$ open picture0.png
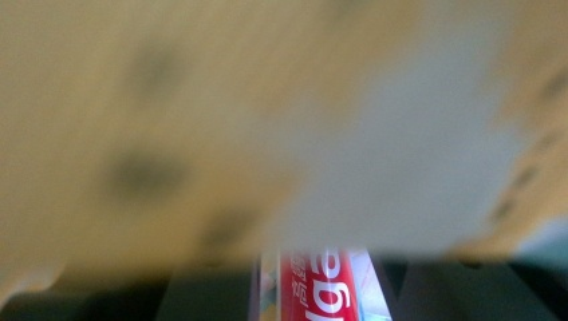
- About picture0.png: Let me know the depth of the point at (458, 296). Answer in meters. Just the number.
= 0.050
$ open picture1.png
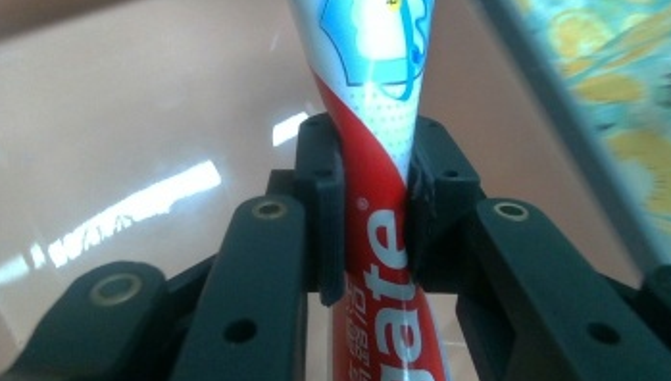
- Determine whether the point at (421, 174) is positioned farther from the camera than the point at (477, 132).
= No
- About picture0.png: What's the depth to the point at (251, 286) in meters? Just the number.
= 0.055
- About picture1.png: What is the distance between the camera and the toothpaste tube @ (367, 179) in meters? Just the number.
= 0.090
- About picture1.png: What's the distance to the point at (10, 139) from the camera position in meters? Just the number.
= 0.149
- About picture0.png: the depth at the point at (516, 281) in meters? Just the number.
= 0.054
